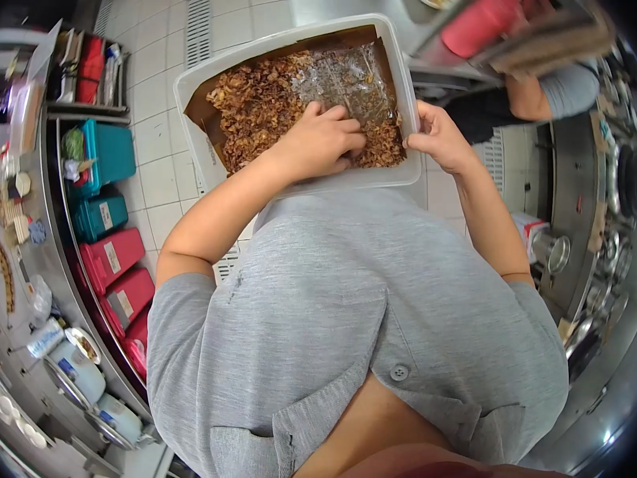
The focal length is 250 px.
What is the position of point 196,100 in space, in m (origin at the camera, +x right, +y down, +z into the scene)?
(-0.213, -0.246, 0.345)

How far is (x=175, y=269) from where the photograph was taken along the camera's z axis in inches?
11.66

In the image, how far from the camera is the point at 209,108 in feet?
1.182

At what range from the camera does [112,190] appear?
1.276 metres

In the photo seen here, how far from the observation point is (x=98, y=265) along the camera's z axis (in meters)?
0.961

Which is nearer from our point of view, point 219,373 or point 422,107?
point 219,373

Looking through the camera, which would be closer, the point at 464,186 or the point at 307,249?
the point at 307,249

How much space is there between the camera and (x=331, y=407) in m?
0.117

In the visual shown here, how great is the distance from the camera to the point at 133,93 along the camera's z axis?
1.084 m

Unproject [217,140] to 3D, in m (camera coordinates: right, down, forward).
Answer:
(-0.184, -0.182, 0.398)

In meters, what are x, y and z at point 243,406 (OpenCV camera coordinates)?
(-0.052, 0.120, 0.139)

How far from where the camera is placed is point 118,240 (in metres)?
1.183

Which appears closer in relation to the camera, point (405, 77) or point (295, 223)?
point (295, 223)

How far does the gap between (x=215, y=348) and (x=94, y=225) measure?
1.513 metres

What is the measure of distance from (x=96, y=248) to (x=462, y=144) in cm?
165.7

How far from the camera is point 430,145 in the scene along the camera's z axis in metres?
0.272

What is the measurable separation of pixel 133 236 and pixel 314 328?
5.630 ft

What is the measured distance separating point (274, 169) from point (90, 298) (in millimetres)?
1295

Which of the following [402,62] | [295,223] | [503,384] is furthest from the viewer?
[402,62]

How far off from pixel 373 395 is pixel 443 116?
1.097ft

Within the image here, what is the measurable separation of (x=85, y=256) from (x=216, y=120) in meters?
1.257

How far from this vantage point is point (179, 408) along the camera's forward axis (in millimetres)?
137

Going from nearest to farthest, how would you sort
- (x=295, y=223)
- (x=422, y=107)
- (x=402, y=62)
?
(x=295, y=223)
(x=402, y=62)
(x=422, y=107)
